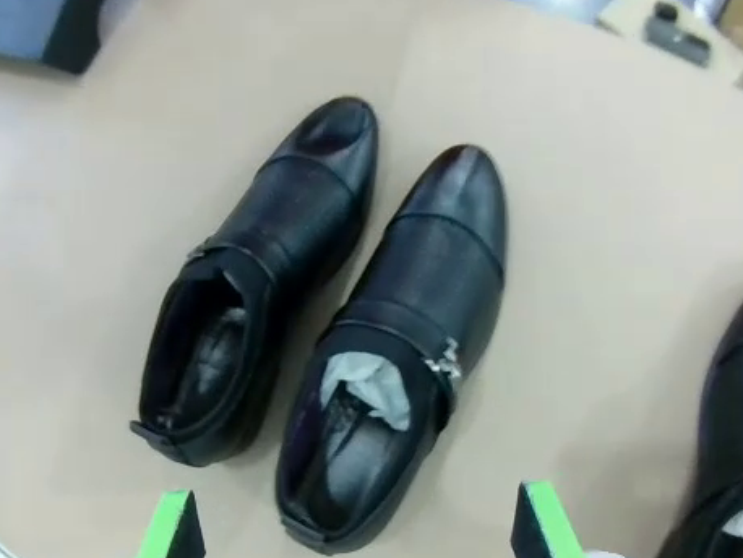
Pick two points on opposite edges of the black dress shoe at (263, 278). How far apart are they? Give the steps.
Actual size ≈ 6.9 cm
Edges: (202, 245), (303, 299)
Size in pixels = √((303 − 202)² + (299 − 245)²) = 115 px
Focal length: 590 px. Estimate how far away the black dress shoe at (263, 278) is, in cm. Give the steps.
Depth = focal length × actual size / size in pixels = 590 × 6.9 / 115 = 35.4 cm
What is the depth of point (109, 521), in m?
0.408
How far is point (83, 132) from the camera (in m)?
0.476
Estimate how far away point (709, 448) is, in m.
0.309
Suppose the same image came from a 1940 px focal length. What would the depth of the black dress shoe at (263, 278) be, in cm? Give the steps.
Depth = focal length × actual size / size in pixels = 1940 × 6.9 / 115 = 116.4 cm
